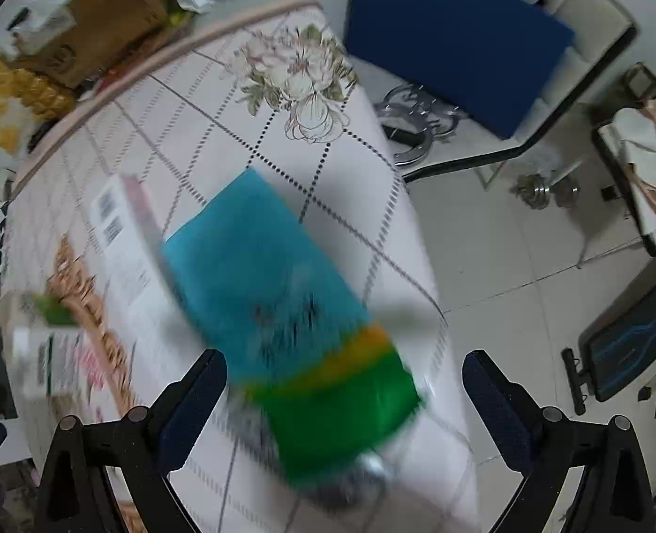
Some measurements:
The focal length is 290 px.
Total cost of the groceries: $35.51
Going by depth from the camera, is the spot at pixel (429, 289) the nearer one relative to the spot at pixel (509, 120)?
Yes.
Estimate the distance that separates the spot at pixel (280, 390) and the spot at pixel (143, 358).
About 142 mm.
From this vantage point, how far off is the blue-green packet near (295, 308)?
About 148 mm.
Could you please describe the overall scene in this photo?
A round table with a quilted, floral-patterned cloth holds a colourful packet, some boxes and other items, seen from above with two dark gripper jaws at the bottom. To the right, a chair with something dark blue on it stands on a pale tiled floor. A dumbbell also lies on the floor nearby.
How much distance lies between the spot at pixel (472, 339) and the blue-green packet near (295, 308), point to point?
About 872 mm.
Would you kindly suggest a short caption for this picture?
Gripper above a cluttered, cloth-covered table
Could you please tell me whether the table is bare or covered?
Covered with a patterned cloth
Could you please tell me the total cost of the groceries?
$35.51
